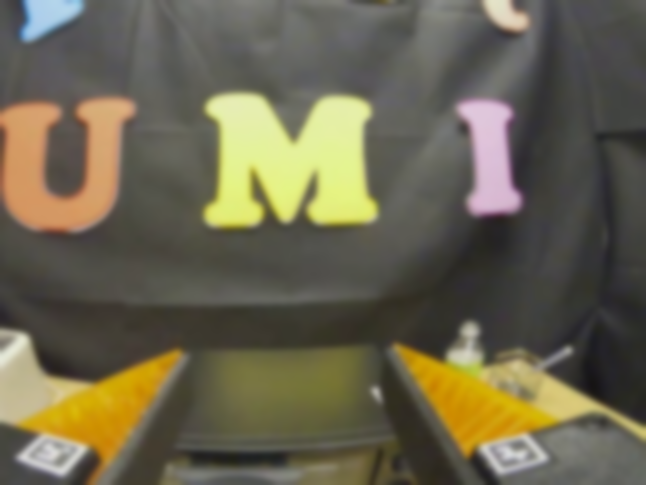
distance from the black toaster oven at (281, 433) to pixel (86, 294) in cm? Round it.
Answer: ~54 cm
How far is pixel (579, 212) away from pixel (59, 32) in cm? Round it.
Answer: ~142 cm
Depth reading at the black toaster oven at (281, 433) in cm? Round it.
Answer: ~33 cm
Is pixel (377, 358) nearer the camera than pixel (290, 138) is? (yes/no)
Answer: Yes
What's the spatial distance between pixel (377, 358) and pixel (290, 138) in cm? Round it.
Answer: ~52 cm
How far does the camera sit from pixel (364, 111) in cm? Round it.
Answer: ~82 cm
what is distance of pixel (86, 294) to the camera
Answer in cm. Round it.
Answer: ~67 cm
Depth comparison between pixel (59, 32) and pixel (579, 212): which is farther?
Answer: Pixel (579, 212)
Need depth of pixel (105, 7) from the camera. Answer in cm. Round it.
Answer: ~66 cm
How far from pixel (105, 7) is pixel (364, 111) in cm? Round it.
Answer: ~67 cm
